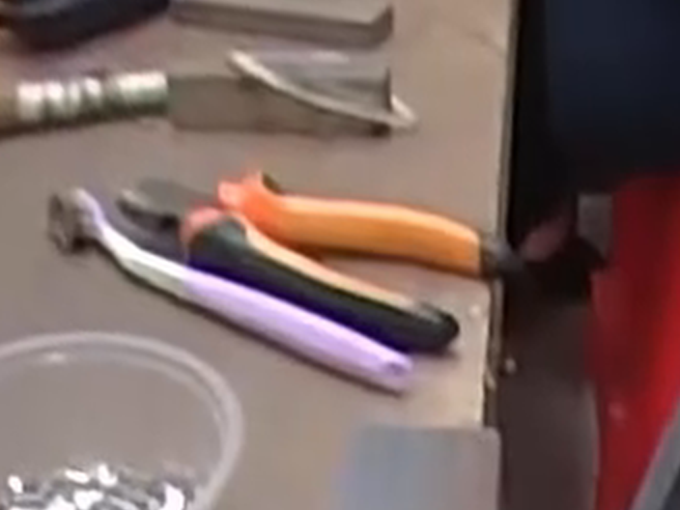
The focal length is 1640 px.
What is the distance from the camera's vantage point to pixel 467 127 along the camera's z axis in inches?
27.47

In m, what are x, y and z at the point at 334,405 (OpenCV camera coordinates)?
(-0.002, 0.050, 0.549)

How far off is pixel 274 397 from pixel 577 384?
1.164 metres

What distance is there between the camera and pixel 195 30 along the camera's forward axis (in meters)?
0.803

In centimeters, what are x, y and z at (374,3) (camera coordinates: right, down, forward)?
(1.6, -12.3, 82.0)

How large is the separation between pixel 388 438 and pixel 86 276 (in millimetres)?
164

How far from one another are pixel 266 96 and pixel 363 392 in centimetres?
19.4

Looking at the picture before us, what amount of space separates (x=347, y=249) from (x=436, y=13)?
20.0 cm

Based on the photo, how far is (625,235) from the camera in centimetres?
156.2

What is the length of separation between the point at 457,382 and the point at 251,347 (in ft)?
0.249

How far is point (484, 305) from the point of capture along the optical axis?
0.597 meters

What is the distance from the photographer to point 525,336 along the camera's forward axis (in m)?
1.684

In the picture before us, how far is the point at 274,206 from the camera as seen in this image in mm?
626

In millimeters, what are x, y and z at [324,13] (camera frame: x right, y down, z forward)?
(-8, -115, 795)

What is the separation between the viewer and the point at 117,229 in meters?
0.633

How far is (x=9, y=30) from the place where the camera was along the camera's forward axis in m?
0.816

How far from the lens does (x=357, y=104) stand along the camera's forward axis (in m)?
0.702
